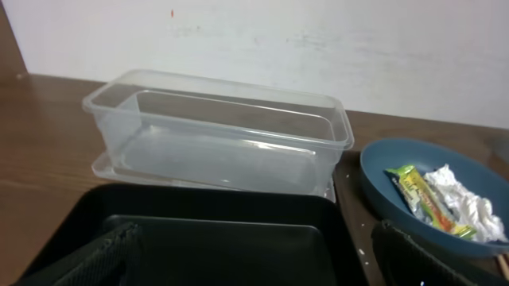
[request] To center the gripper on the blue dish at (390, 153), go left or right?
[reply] right
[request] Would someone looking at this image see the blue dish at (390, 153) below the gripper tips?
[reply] no
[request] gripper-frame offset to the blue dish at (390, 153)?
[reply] 21.1 cm right, 12.1 cm down and 28.7 cm forward
